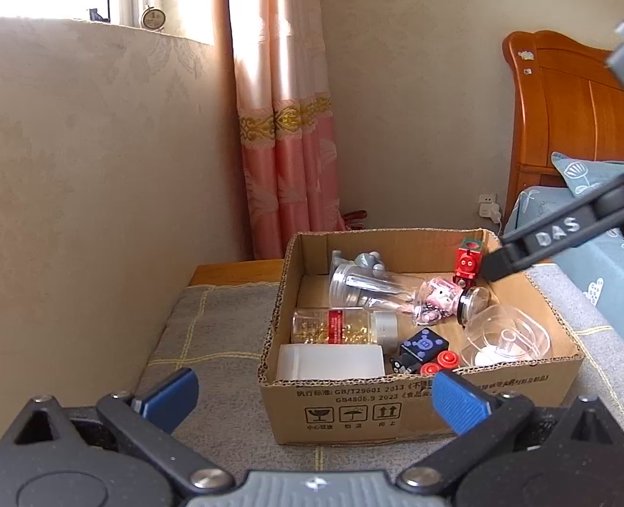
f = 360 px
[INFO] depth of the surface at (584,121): 41.6 inches.
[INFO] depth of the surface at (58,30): 7.8 inches.
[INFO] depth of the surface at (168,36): 16.3 inches.
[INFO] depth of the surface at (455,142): 51.8 inches.
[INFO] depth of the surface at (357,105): 50.3 inches.
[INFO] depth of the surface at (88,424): 3.0 inches.
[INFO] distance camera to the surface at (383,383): 8.7 inches.
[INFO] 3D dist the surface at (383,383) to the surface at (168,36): 19.7 inches.
